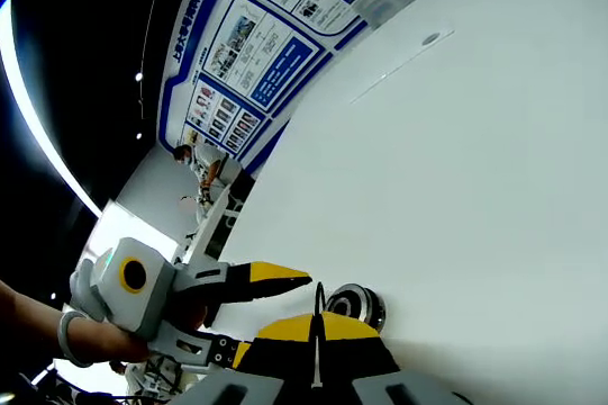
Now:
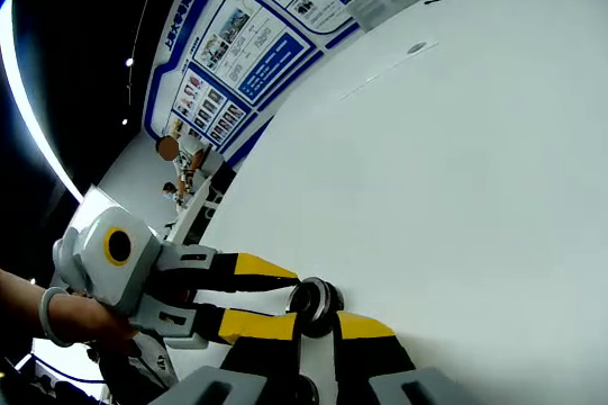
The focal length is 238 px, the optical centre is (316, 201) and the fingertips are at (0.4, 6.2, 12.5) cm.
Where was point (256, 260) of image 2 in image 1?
[269, 266]
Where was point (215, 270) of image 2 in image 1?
[230, 281]
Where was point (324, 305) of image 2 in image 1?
[365, 314]
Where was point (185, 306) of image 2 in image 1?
[201, 336]
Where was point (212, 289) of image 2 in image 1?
[230, 302]
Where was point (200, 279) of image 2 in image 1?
[217, 293]
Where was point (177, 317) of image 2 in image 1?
[193, 346]
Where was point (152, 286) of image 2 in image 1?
[169, 310]
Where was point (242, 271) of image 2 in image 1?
[257, 278]
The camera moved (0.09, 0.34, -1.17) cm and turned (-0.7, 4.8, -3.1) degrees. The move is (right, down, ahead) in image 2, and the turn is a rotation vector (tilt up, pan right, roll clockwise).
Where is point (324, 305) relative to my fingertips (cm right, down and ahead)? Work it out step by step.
Match in image 1: (365, 314)
Lens distortion: too large to triangulate
Estimated depth ≈ 14.3 cm
Right of the camera ≈ 0.5 cm
Down from the camera ≈ 6.7 cm
From the fingertips = (right, down, depth) − fingertips = (0.5, 6.7, 14.3) − (0.4, 6.2, 12.5) = (0.1, 0.5, 1.8) cm
Is that point where the fingertips would close? no
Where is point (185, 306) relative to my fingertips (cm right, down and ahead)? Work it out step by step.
Match in image 1: (201, 336)
Lens distortion: too large to triangulate
Estimated depth ≈ 14.3 cm
Right of the camera ≈ -9.6 cm
Down from the camera ≈ 7.7 cm
From the fingertips = (right, down, depth) − fingertips = (-9.6, 7.7, 14.3) − (0.4, 6.2, 12.5) = (-10.0, 1.5, 1.8) cm
Is that point where the fingertips would close? no
